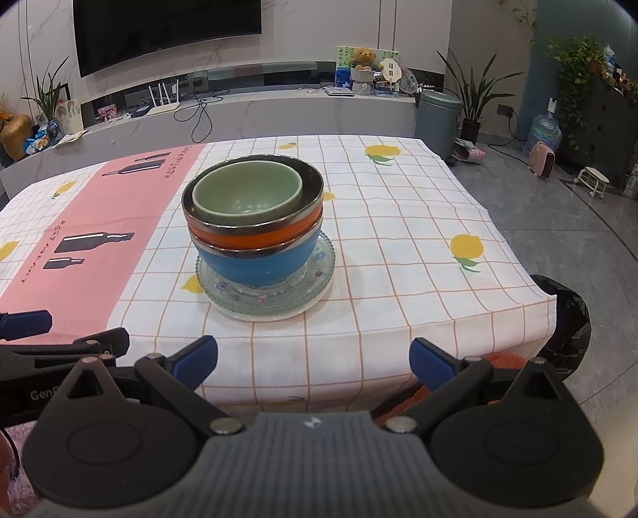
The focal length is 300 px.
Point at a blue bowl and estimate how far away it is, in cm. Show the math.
Pixel: (266, 270)
Edges: (204, 261), (311, 253)
Apparent span = √((311 - 204)² + (261 - 253)²) = 107 px
Actual span ≈ 9.5 cm
Depth = focal length · actual span / apparent span = 300 · 9.5 / 107 = 26.6 cm
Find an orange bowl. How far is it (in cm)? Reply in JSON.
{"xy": [273, 238], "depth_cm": 22.8}
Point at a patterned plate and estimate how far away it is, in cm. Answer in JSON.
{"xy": [289, 297], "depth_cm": 28.6}
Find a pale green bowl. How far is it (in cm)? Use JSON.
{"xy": [251, 191], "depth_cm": 28.3}
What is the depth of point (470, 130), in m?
1.59
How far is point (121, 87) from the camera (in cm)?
138.1
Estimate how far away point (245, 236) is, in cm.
22.2
